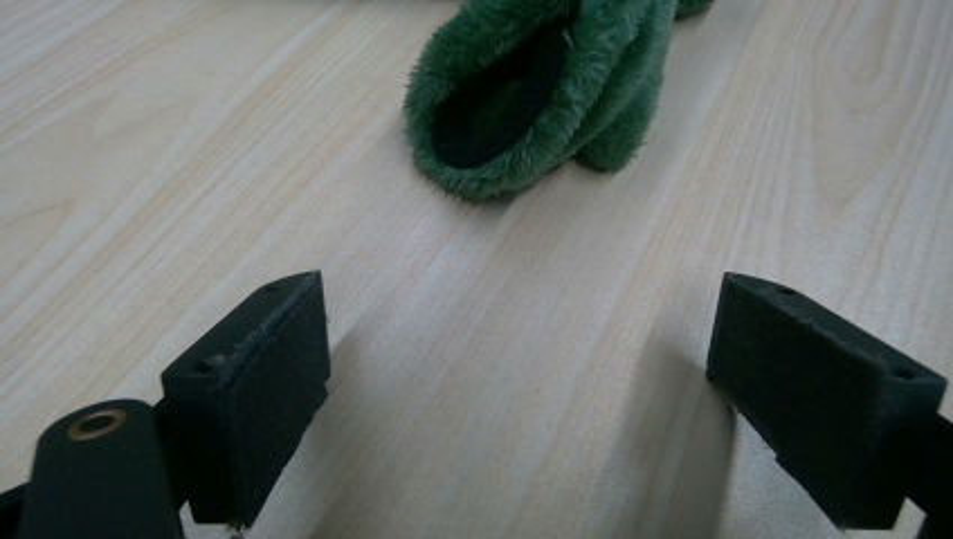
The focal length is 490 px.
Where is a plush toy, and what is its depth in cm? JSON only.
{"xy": [538, 72], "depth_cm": 10.5}
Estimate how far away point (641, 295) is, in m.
0.11
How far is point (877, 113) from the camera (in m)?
0.14
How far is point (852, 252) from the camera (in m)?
0.12
